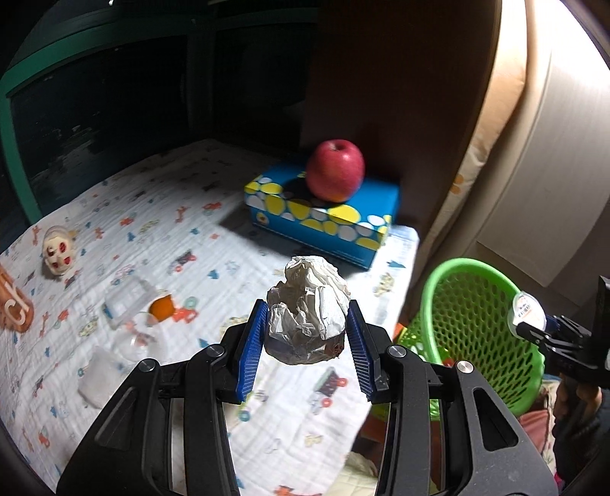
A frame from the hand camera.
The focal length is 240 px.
<question>Depth reading at the spot at pixel (307, 393)?</question>
<answer>approximately 22.3 cm</answer>
<question>The spot at pixel (383, 93) — depth?</question>
<answer>approximately 31.4 cm</answer>
<question>I need the actual distance from the spot at pixel (383, 93) to the spot at pixel (215, 312), not the on-screen one.</question>
<answer>approximately 42.2 cm</answer>
<question>What's the camera depth reading for the spot at pixel (215, 312)?</question>
<answer>approximately 28.8 cm</answer>
<question>How far is the spot at pixel (147, 337) from where the picture was taken?</question>
<answer>approximately 24.2 cm</answer>
<question>How far is the spot at pixel (355, 225) from me, looking through this camera?</question>
<answer>approximately 30.3 cm</answer>
<question>Is the camera more than 69 cm away from the spot at pixel (106, 276)? Yes or no?</question>
<answer>no</answer>
<question>At what distance from the camera does the spot at pixel (436, 278) appear?</question>
<answer>approximately 28.5 cm</answer>
